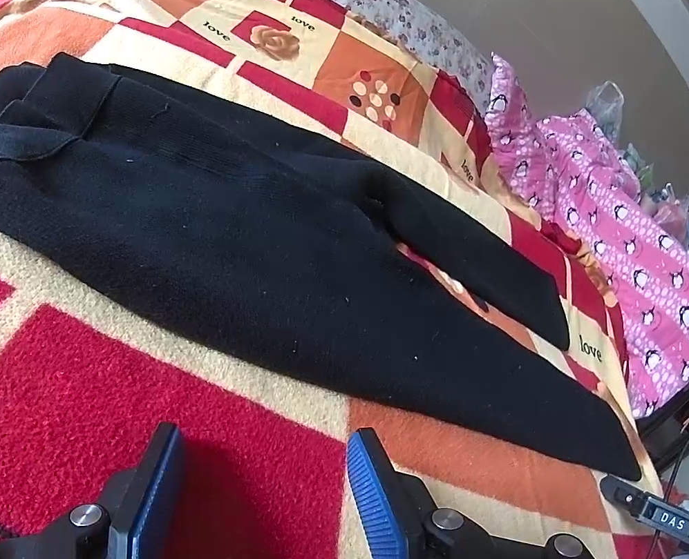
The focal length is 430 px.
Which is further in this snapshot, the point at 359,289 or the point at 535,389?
the point at 535,389

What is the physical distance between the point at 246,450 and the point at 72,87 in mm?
229

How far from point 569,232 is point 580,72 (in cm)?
79.1

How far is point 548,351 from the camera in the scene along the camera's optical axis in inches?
16.54

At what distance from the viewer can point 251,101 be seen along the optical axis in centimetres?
36.8

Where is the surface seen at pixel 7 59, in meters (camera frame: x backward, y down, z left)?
(-0.237, -0.202, 0.263)

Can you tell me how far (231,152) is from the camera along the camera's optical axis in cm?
24.7

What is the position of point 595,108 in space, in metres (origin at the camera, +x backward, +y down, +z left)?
(-1.445, -0.735, -1.070)

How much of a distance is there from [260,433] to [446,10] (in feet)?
5.018

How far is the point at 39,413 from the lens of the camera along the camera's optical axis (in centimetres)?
9.1

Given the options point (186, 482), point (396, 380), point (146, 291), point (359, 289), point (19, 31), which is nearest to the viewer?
point (186, 482)

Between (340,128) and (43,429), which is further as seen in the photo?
(340,128)

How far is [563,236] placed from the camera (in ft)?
3.818

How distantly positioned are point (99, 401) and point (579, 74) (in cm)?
188.2

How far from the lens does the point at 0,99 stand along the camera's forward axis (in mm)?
164

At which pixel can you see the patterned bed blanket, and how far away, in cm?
[146, 411], 11.4 cm

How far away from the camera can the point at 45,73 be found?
0.191 meters

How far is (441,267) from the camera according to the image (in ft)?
1.220

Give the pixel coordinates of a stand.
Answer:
(685,522)
